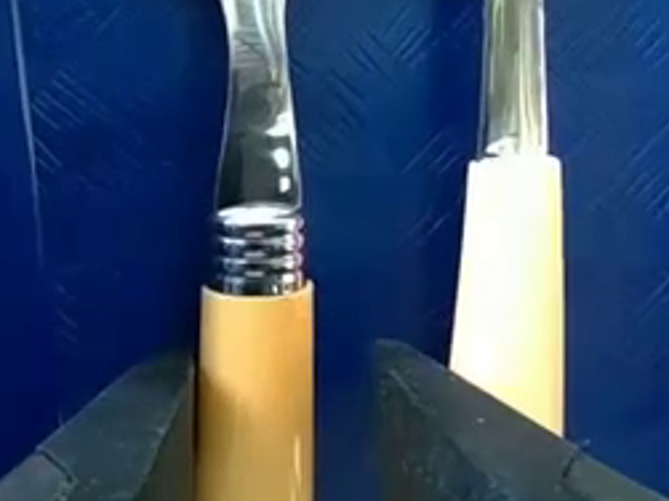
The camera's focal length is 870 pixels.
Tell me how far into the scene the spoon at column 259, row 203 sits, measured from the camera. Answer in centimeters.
about 9 cm
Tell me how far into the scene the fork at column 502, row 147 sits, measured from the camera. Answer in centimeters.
about 10 cm
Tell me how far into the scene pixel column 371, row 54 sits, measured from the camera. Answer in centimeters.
about 10 cm
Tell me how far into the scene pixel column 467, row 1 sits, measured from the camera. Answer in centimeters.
about 10 cm
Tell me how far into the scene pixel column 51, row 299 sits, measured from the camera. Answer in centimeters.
about 10 cm
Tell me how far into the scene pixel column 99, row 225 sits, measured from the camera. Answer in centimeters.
about 10 cm
